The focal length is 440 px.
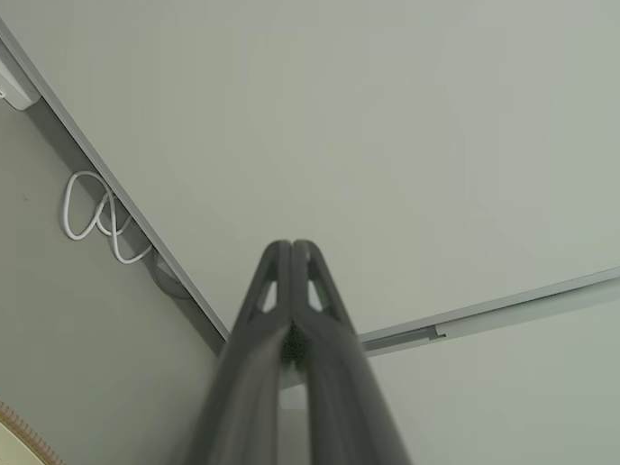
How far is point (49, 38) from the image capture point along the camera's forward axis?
2.087 feet

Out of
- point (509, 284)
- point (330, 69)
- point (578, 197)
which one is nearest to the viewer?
point (330, 69)

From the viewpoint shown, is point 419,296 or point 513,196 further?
point 419,296

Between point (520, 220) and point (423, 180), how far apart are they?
194 millimetres

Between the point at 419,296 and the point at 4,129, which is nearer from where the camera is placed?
the point at 4,129

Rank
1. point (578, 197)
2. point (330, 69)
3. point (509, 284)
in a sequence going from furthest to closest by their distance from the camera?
point (509, 284) > point (578, 197) > point (330, 69)

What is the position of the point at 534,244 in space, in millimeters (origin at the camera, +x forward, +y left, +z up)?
(805, -410, -22)

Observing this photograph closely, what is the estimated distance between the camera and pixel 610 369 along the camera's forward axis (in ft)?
3.123

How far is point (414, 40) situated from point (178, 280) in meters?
0.661

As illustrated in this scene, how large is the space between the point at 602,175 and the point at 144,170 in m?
0.768

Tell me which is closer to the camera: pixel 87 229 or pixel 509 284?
pixel 87 229

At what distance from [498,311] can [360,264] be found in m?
0.315

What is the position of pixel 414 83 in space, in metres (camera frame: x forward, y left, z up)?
(0.654, -0.157, 0.224)

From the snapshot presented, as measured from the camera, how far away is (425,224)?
0.792 meters

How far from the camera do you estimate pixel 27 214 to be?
2.180ft

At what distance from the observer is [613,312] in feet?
2.850

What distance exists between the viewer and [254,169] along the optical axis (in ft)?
2.445

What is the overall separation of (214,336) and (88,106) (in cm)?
59.1

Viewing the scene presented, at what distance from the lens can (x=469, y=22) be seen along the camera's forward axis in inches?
23.82

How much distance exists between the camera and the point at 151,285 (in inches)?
35.22

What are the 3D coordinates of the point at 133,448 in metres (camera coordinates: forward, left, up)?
(0.720, 0.289, -0.355)

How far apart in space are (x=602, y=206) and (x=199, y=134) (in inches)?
27.30

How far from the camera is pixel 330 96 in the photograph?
2.203 ft
